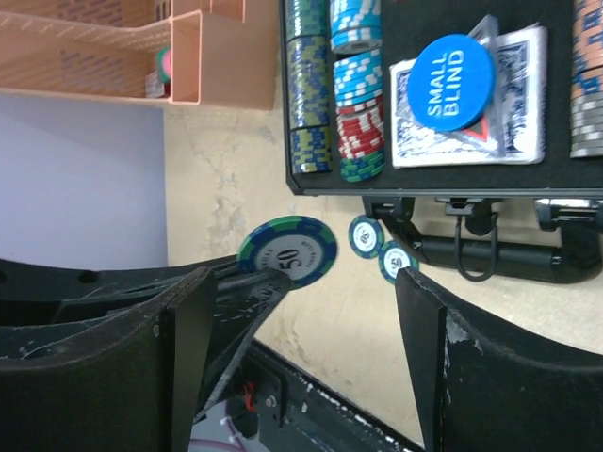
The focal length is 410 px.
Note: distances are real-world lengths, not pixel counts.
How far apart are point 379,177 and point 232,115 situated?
0.29m

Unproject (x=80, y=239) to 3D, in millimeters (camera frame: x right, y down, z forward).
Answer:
(-357, 22, 666)

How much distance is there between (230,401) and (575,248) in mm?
488

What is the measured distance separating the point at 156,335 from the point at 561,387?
0.08m

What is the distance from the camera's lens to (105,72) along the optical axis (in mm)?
612

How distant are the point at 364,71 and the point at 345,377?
293mm

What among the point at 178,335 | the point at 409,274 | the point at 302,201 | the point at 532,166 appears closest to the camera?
the point at 178,335

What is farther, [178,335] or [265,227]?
[265,227]

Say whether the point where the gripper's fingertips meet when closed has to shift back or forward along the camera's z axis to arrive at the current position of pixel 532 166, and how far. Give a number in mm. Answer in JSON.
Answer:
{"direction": "forward", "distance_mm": 60}

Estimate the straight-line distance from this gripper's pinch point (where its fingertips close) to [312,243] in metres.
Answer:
0.01

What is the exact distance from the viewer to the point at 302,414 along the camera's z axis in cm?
46.4

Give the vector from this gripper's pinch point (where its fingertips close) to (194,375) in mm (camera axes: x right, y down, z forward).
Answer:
(-34, 28, -25)

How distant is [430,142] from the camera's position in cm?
24.7

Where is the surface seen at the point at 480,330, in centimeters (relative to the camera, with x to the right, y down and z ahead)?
(3.8, 2.2, 8.5)

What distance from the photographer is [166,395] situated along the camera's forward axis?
3.94 inches

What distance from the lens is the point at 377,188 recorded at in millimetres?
290

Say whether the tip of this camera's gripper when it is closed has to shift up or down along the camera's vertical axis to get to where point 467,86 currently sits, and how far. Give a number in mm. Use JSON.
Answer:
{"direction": "up", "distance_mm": 90}

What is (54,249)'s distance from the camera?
646 mm

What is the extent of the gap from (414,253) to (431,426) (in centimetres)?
20.9

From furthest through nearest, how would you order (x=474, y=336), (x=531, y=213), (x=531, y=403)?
(x=531, y=213), (x=474, y=336), (x=531, y=403)

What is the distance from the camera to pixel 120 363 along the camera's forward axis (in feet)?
0.25

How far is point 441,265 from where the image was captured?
0.29 m

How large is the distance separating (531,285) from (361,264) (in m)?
0.15

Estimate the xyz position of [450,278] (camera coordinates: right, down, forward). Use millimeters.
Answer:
(115, 40, 310)

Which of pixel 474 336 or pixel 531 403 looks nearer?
pixel 531 403

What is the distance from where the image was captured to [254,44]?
418 mm

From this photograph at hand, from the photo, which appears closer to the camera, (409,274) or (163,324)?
(163,324)
